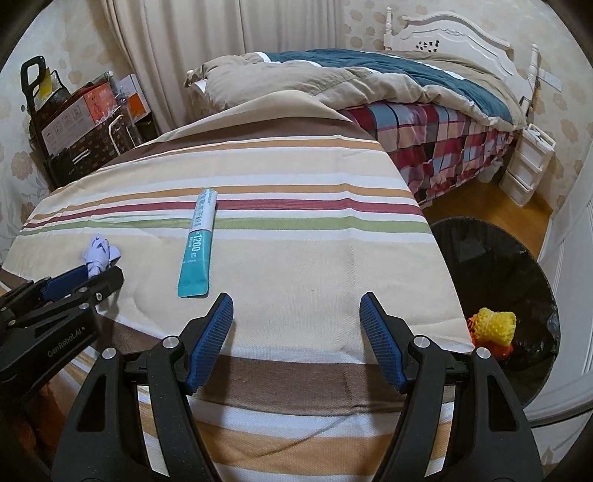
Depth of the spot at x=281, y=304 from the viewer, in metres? 0.128
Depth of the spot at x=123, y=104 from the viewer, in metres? 0.944
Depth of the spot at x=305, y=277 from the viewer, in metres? 0.138
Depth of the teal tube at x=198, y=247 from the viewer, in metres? 0.150
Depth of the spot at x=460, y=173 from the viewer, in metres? 0.741
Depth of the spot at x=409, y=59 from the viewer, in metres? 1.248
